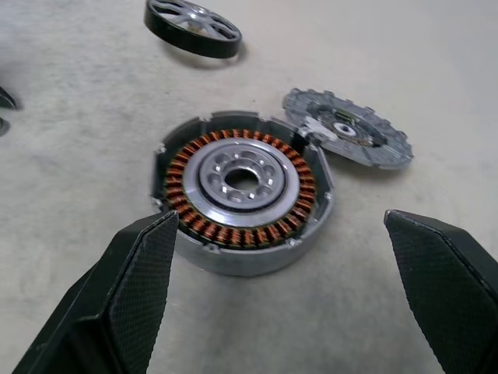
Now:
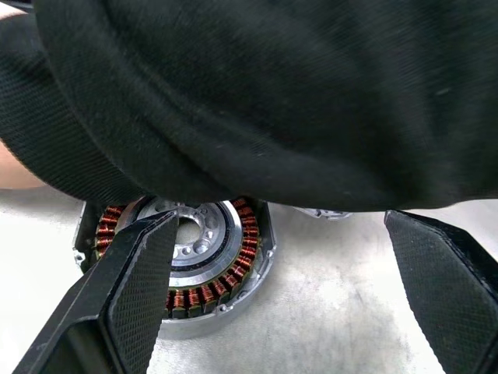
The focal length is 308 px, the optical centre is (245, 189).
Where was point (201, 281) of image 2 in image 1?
[259, 224]
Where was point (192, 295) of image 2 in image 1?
[249, 235]
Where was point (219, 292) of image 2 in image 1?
[274, 236]
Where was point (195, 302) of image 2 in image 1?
[251, 242]
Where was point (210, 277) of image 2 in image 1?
[267, 222]
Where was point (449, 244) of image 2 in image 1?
on the gripper
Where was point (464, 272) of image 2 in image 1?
on the gripper
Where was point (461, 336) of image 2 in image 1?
on the gripper
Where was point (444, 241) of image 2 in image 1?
on the gripper
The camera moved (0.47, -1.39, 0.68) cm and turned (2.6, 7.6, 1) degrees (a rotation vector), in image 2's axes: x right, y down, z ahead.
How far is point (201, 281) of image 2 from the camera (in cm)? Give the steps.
Match in image 1: (259, 224)
Lens distortion: small
With the camera's turn undone = (259, 224) rotated by (-2.6, -7.6, -1) degrees = (219, 238)
Disparity in y = 238 - 281 = -43 px
Pixels from centre = 238 - 189 = 49 px
Depth = (focal length × move down - pixels from centre × move ahead) / disparity = (308 × (-1.39) - 49 × 0.68) / (-43) = (-428.12 - 33.32) / (-43) = -461.44 / (-43) = 10.7 cm
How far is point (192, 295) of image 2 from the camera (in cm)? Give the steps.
Match in image 1: (249, 235)
Lens distortion: small
With the camera's turn undone = (249, 235) rotated by (-2.6, -7.6, -1) degrees = (209, 250)
Disparity in y = 250 - 295 = -45 px
Pixels from centre = 250 - 189 = 61 px
Depth = (focal length × move down - pixels from centre × move ahead) / disparity = (308 × (-1.39) - 61 × 0.68) / (-45) = (-428.12 - 41.48) / (-45) = -469.6 / (-45) = 10.4 cm
